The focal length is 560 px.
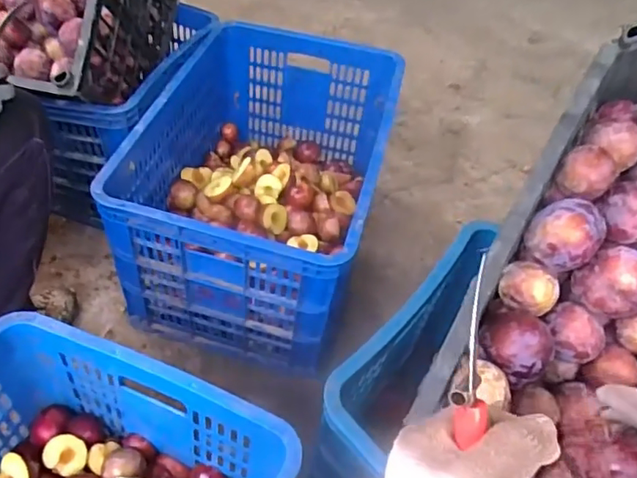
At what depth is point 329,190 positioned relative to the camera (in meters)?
1.063

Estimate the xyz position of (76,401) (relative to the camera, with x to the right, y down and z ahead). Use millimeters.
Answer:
(-310, 208, 690)

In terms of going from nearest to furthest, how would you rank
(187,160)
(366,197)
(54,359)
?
(54,359) < (366,197) < (187,160)

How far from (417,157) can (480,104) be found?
1.371ft

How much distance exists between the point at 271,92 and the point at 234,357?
570mm

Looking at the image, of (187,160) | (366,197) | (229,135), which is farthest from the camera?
(229,135)

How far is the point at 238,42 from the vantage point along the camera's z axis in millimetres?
1080

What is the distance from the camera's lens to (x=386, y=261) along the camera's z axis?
3.492 feet

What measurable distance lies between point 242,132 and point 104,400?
750mm

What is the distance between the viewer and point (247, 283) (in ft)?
2.570

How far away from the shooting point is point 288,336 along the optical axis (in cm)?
85.3

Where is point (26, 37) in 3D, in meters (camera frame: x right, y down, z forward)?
(-0.470, -0.324, 0.865)

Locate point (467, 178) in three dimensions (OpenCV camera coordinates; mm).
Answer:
(333, -136, 1282)

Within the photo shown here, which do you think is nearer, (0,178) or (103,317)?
(0,178)

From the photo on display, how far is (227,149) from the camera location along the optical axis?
119.5 cm

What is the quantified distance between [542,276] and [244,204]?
532 mm

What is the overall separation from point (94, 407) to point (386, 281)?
56.5 centimetres

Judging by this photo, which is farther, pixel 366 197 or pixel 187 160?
pixel 187 160

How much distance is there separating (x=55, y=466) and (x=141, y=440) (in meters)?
0.105

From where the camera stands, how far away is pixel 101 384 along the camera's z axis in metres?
0.628

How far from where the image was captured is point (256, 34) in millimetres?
1078

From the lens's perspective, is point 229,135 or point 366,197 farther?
point 229,135

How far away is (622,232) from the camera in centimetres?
53.3
